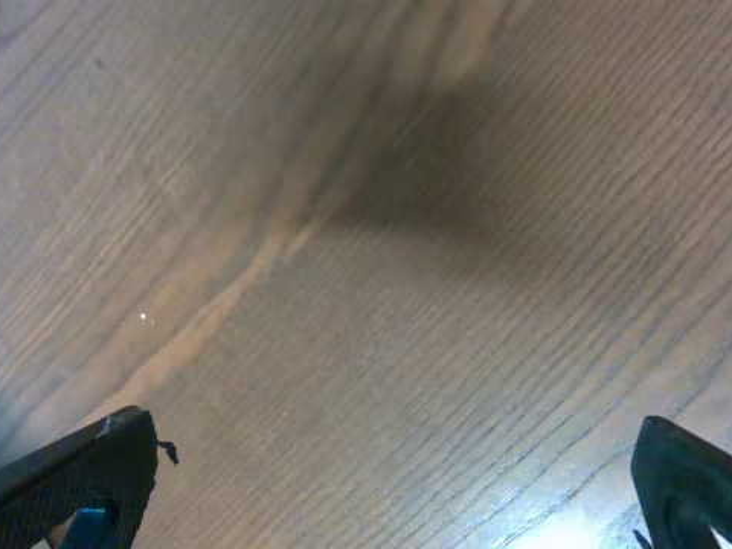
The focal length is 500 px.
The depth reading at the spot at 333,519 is 0.234 m.
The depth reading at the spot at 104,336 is 0.285 m.
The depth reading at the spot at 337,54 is 0.250 m.
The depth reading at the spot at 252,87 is 0.265 m.
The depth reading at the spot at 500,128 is 0.220 m.
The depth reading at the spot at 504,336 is 0.214 m.
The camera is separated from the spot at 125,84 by 0.293 m.
